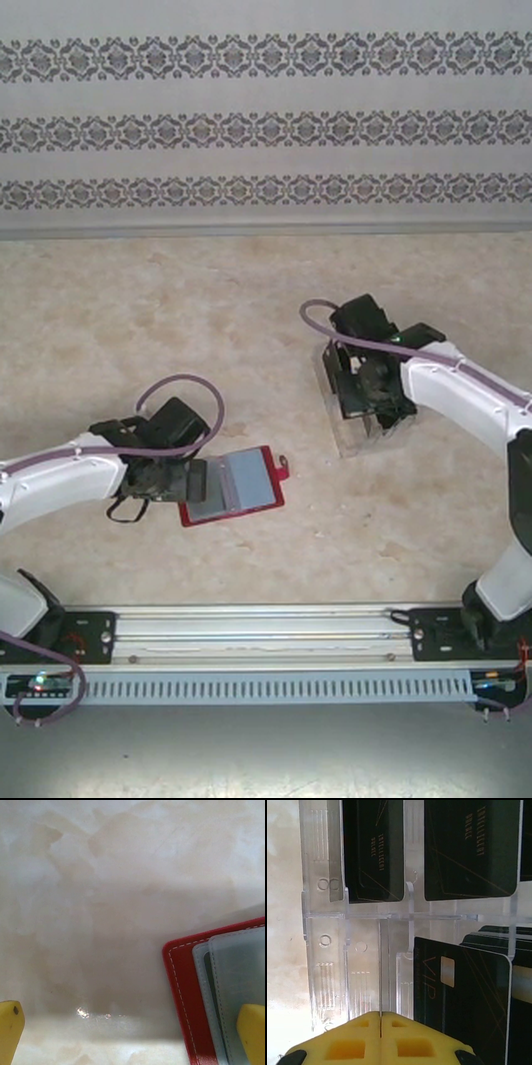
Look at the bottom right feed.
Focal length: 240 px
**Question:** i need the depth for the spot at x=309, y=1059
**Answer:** Approximately 0.058 m.

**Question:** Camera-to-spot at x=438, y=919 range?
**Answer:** Approximately 0.154 m.

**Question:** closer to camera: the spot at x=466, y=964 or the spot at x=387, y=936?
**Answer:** The spot at x=466, y=964.

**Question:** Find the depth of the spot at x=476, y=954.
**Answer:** Approximately 0.083 m.

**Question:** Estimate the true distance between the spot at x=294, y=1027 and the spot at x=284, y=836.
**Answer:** Approximately 0.128 m.

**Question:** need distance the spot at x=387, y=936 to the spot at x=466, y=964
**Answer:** Approximately 0.079 m.

